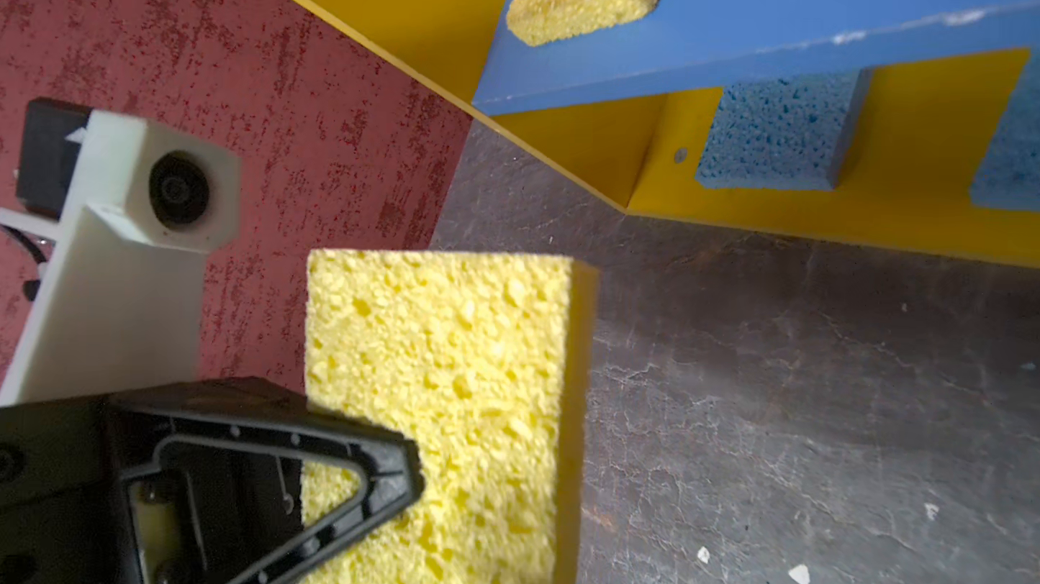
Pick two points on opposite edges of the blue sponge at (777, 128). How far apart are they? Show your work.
True size ~ 7.4 cm
Edge pixels: (711, 127), (853, 130)
Size in pixels = sqrt((853 - 711)**2 + (130 - 127)**2) = 142 px
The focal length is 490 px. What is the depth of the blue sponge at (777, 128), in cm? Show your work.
Depth = focal length * true size / size in pixels = 490 * 7.4 / 142 = 25.5 cm
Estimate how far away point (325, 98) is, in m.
0.56
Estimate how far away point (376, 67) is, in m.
0.58
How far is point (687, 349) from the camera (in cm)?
29.2
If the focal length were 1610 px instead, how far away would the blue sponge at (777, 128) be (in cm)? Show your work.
Depth = focal length * true size / size in pixels = 1610 * 7.4 / 142 = 83.9 cm
